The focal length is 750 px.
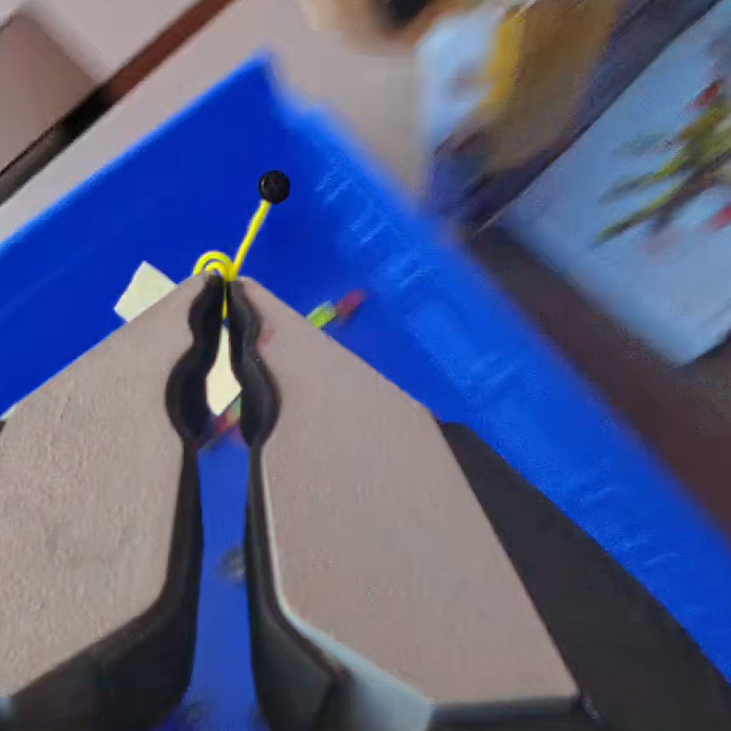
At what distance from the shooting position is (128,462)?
86 mm

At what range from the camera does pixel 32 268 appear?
0.910 ft

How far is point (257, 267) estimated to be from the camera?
0.361m

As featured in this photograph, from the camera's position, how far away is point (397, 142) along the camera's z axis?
381 millimetres

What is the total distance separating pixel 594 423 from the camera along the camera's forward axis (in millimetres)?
225

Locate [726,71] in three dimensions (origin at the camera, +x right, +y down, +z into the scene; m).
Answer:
(0.150, -0.128, 0.357)

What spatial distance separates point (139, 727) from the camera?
0.238 feet

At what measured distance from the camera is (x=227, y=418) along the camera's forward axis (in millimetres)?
336

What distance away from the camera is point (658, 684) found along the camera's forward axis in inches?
2.83

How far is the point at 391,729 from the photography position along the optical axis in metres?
0.067
